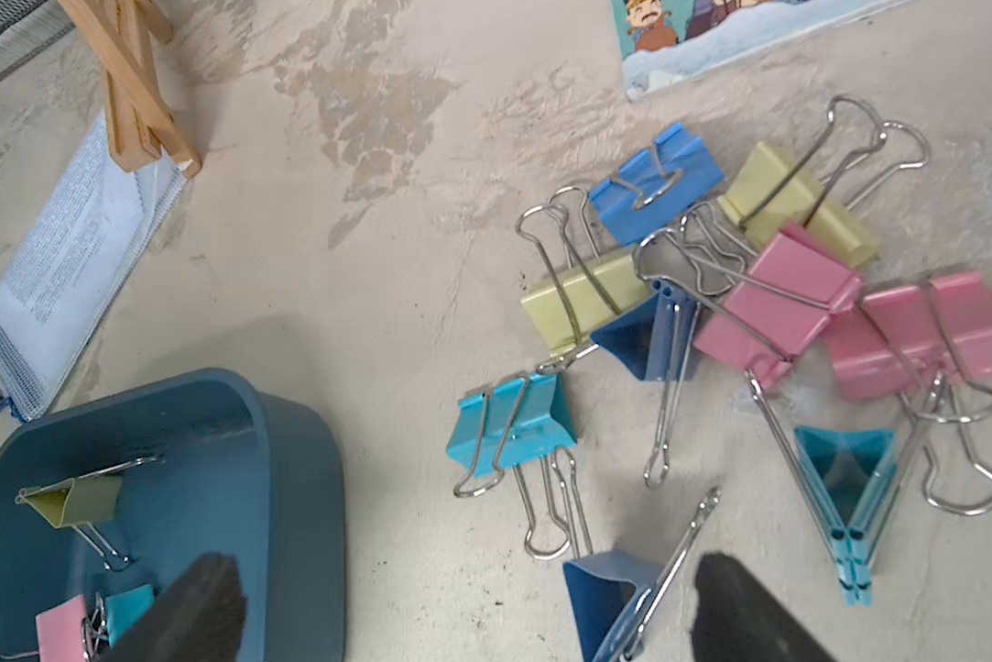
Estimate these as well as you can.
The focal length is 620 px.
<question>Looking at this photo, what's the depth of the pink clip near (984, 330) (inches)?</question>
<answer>7.3 in</answer>
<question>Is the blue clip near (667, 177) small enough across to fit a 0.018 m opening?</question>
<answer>no</answer>
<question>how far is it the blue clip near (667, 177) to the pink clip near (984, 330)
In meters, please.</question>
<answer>0.105 m</answer>
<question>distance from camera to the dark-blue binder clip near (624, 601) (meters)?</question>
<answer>0.209 m</answer>
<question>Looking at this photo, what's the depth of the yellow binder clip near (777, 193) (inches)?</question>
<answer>9.2 in</answer>
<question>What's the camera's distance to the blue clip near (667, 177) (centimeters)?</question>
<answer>23.5 cm</answer>
